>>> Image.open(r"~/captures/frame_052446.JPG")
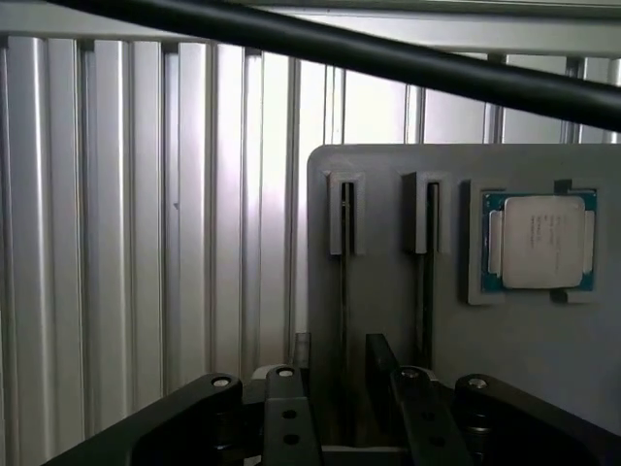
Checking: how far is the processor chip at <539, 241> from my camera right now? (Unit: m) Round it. 0.17 m
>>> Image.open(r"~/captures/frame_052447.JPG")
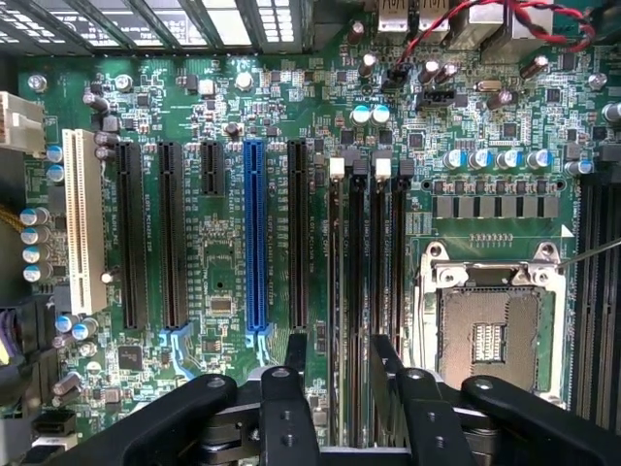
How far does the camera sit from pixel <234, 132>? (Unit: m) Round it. 0.18 m
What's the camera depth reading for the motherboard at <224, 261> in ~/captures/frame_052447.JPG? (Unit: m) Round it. 0.19 m
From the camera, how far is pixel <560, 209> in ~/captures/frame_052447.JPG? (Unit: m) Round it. 0.19 m
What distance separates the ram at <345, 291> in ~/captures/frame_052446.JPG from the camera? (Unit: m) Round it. 0.18 m
